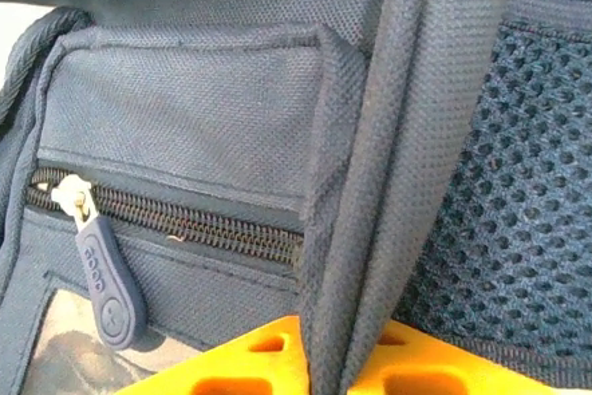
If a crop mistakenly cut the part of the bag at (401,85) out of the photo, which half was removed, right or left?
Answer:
Right
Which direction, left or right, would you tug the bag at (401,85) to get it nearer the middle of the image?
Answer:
Left
